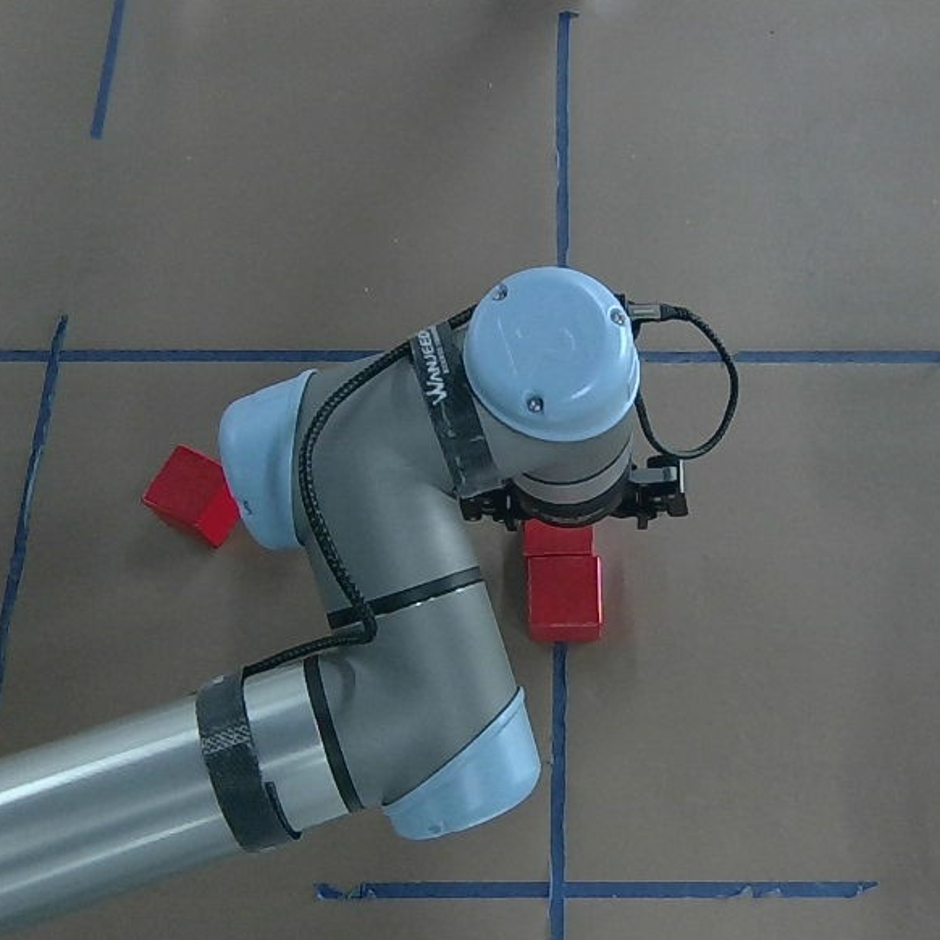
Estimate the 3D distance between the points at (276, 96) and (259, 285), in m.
0.185
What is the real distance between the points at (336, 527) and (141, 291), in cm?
50.9
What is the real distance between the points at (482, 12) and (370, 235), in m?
0.250
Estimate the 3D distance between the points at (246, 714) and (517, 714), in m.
0.121
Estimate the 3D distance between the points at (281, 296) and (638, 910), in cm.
54.7
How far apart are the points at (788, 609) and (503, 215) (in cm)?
40.1
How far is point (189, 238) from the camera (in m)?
0.933
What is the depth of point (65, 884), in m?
0.477
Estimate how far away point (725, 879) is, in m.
0.760
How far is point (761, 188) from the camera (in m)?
0.955
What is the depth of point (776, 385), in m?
0.893
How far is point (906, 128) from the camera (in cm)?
98.0
